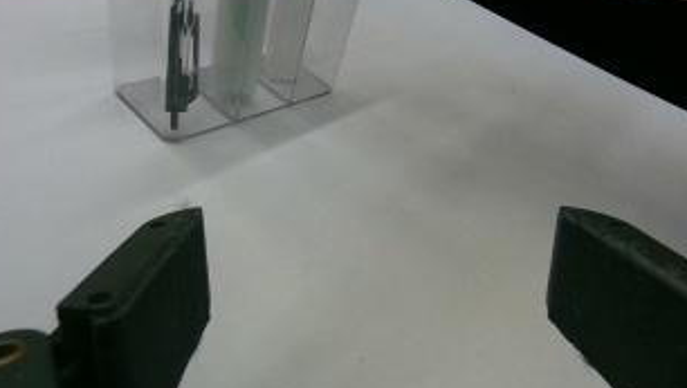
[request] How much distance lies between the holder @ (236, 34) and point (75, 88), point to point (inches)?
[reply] 4.0
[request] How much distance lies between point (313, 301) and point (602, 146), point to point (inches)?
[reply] 11.2
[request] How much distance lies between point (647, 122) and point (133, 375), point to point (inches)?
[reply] 18.9
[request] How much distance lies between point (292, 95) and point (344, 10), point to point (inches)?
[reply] 2.3
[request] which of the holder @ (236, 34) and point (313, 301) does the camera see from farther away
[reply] holder @ (236, 34)
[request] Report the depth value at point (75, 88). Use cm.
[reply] 26.5
